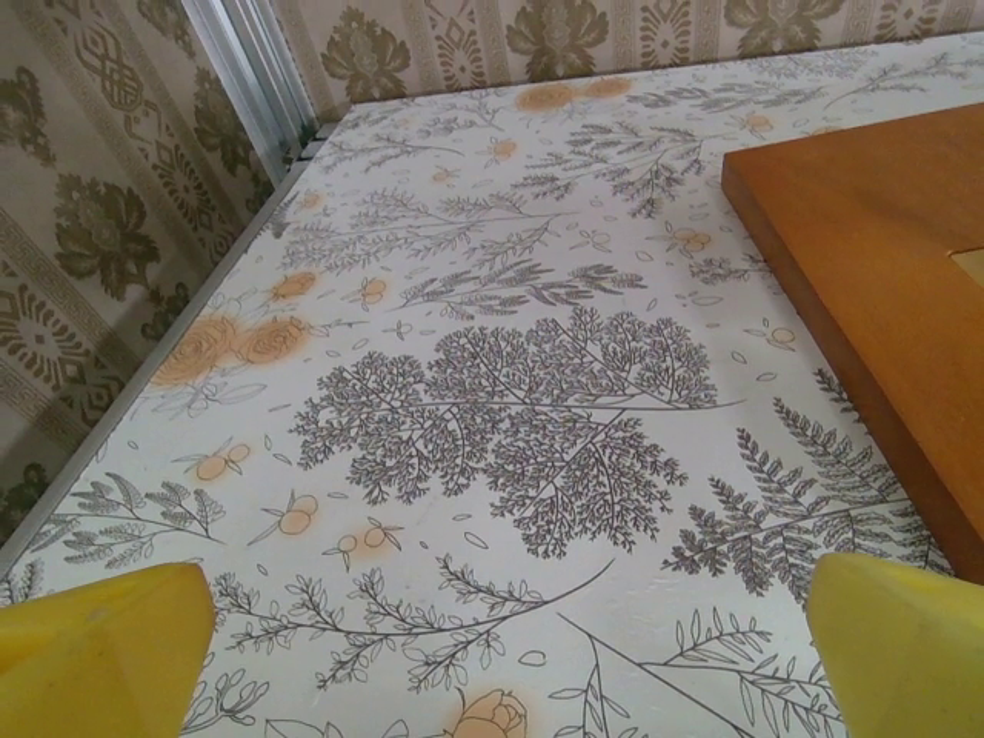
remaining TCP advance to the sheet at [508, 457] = 9.9 cm
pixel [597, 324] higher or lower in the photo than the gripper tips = higher
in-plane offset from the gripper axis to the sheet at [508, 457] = right: 0.1 cm, down: 4.3 cm
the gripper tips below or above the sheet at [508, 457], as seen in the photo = below
